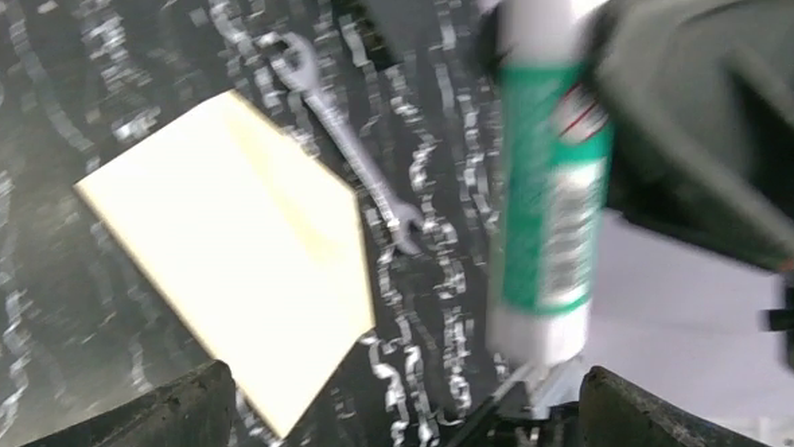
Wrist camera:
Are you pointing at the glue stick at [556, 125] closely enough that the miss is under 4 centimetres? No
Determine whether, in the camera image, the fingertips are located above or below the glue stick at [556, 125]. Below
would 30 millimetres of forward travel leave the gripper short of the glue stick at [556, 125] No
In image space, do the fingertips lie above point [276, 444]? Yes
